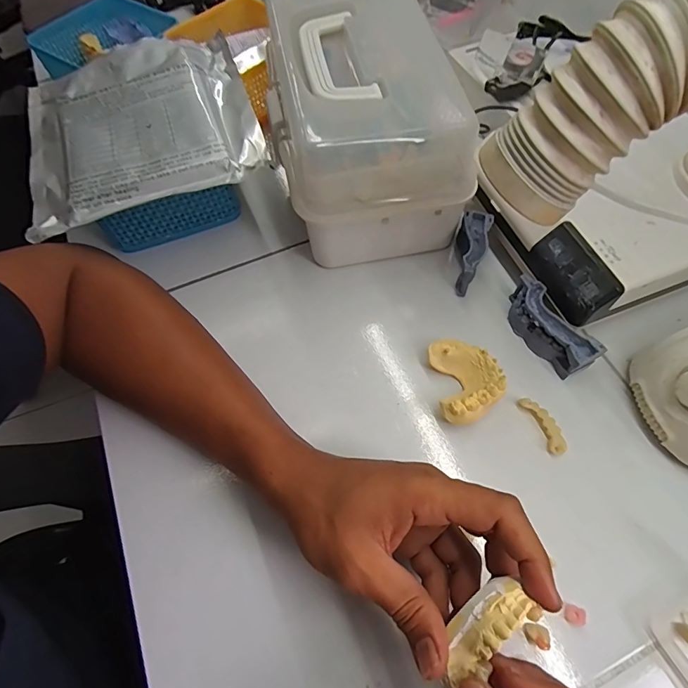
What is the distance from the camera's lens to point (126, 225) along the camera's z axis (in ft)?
1.273

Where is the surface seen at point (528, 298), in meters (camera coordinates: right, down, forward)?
(0.156, -0.039, 0.348)

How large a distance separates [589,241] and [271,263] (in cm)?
28.2

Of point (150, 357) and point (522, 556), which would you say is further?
point (150, 357)

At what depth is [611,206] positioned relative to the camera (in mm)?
346

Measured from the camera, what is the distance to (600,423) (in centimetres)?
32.4

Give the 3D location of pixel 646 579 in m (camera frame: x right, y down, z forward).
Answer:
(0.204, 0.159, 0.271)

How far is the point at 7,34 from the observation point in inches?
46.57

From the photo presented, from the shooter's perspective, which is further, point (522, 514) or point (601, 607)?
point (601, 607)

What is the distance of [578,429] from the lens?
0.323 m

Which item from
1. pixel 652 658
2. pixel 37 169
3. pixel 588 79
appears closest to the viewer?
pixel 588 79

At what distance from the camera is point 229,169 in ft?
1.173

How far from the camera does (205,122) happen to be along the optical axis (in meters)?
0.371

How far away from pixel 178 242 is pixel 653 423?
1.461 feet

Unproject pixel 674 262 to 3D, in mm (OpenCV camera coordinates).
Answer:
(255, -63, 311)

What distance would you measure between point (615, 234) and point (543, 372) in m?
0.124

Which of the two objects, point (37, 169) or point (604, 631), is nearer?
point (604, 631)

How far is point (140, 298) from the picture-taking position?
30.8cm

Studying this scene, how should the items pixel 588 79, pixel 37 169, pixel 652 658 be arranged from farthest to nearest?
pixel 37 169 > pixel 652 658 > pixel 588 79

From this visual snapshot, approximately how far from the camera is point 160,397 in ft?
0.977

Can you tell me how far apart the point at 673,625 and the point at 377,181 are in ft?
1.217

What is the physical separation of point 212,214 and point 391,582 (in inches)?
14.07

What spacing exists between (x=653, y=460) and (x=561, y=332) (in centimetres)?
11.6
